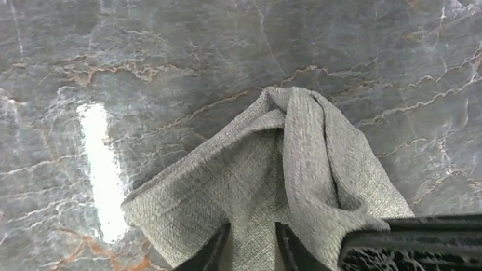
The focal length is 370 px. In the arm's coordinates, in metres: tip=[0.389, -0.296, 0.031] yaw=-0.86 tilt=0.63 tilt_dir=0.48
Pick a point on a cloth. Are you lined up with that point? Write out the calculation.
Cloth: at (289, 163)
Spot straight below the gripper: (248, 223)
Offset right in the image ≈ 0.008 m
Offset up in the image ≈ 0.034 m
Image right, in the arm's axes = (cos(yaw), sin(yaw)) = (cos(-0.86), sin(-0.86)) = (0.652, -0.758)
Image up, in the arm's axes = (-sin(yaw), cos(yaw)) = (0.758, 0.652)
Move = offset right * image right + offset up * image up = 0.008 * (0.652, -0.758) + 0.034 * (0.758, 0.652) = (0.031, 0.016) m
New position = tip + move = (0.389, -0.296) + (0.031, 0.016) = (0.420, -0.280) m
Distance to move = sqrt(0.031^2 + 0.016^2) = 0.035 m
Lined up (within 0.02 m)? 0.035 >= 0.02, so no
